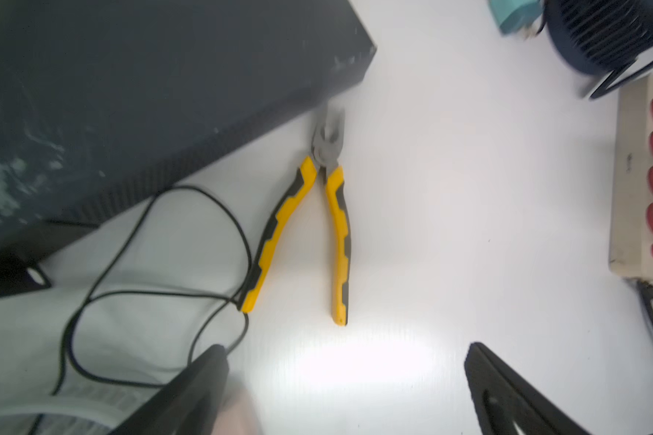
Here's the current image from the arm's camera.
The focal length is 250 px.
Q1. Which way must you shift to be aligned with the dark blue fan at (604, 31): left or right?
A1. right

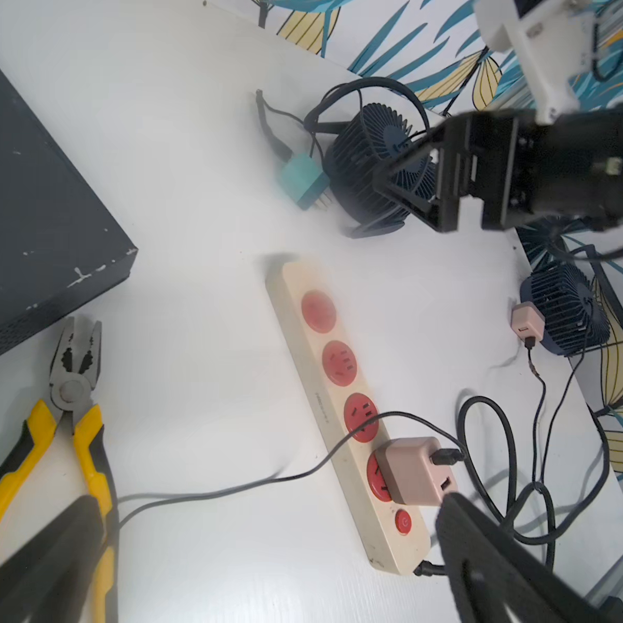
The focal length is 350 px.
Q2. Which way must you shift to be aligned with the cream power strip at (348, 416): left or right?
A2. right

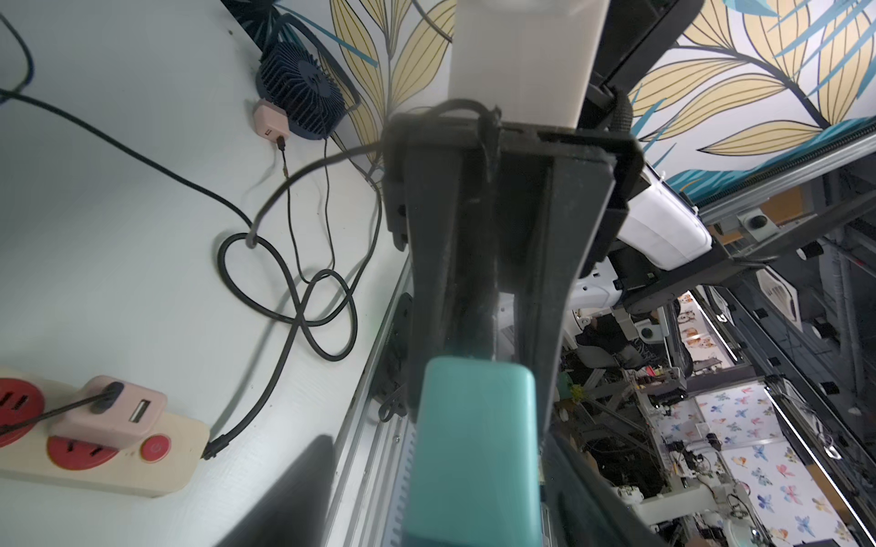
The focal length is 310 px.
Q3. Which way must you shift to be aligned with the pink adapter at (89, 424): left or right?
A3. left

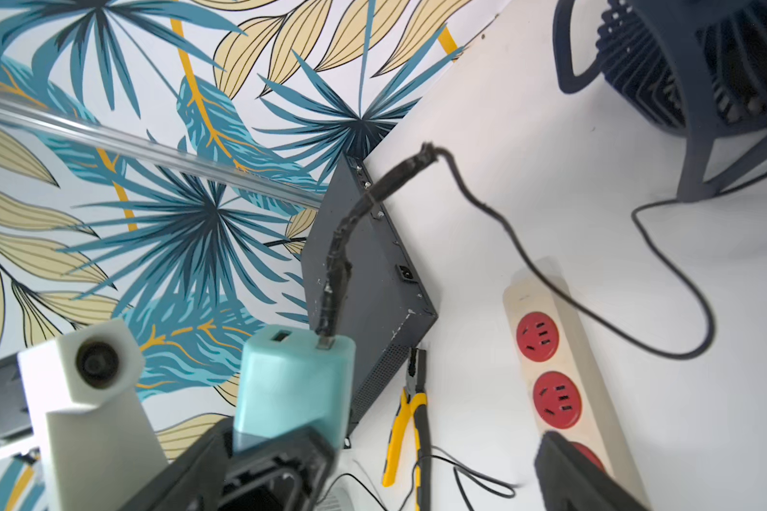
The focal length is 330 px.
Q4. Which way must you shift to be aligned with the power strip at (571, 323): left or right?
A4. right

